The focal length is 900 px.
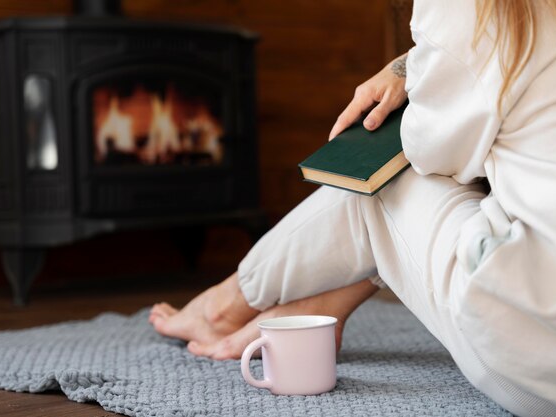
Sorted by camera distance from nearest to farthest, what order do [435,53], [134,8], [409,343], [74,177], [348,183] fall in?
[435,53]
[348,183]
[409,343]
[74,177]
[134,8]

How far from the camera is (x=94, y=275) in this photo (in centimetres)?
294

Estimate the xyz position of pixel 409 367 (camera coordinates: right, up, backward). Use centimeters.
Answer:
(21, -26, -147)

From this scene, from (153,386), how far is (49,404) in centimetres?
15

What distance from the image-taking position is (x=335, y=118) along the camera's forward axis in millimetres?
3411

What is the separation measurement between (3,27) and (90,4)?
1.08ft

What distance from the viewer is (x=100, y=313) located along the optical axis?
7.49ft

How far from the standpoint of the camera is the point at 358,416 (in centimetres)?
115

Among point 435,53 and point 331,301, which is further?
point 331,301

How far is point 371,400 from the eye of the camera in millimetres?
1236

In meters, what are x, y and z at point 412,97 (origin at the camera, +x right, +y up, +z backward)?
(0.15, 0.13, -1.03)

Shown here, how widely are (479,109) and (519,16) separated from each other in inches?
4.0

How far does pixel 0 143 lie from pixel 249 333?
1287mm

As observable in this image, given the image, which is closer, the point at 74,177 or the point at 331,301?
the point at 331,301

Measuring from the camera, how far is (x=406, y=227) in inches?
44.2

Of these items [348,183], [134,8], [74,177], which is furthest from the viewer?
[134,8]

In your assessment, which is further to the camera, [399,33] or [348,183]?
[399,33]

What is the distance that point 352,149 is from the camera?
1.22 metres

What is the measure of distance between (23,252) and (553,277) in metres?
1.82

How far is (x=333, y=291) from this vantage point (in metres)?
1.42

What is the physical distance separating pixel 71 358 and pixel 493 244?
942mm

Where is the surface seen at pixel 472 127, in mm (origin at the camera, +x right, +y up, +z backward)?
(209, 87, -965)

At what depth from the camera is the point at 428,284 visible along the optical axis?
1.06 m
